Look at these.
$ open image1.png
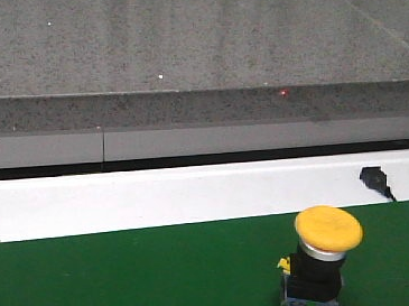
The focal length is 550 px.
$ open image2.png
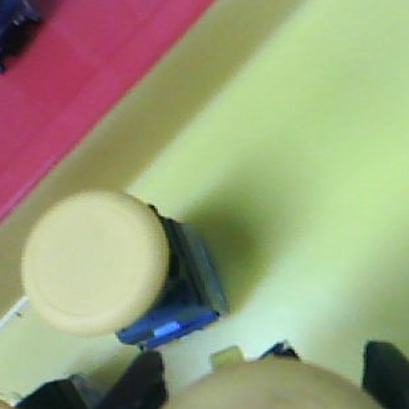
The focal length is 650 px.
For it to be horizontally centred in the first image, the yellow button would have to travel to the left.
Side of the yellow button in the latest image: left.
